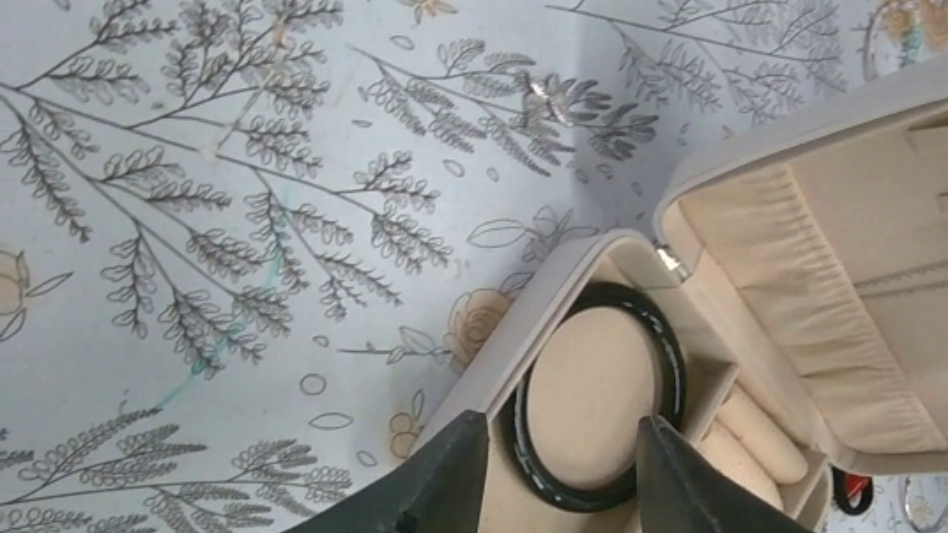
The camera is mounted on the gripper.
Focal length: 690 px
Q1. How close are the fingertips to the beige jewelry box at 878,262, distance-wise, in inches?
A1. 4.8

